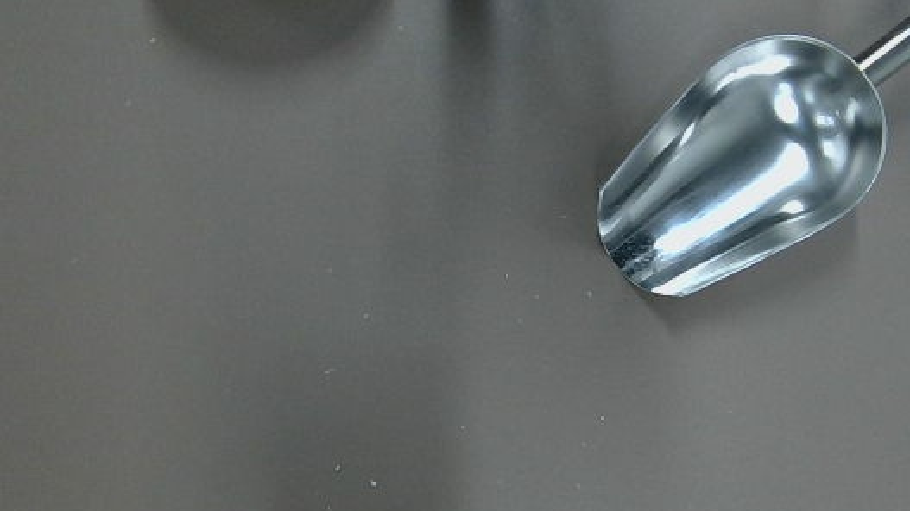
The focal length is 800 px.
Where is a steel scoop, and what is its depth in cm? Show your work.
Location: (741, 163)
Endpoints: (776, 35), (859, 201)
Size in pixels = √((859 − 776)² + (201 − 35)²) = 186 px
True size ≈ 9.2 cm
Depth = focal length × true size ÷ size in pixels = 800 × 9.2 ÷ 186 = 39.6 cm
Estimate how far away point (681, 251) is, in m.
0.401
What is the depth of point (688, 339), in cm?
41.0
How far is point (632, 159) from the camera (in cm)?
39.9
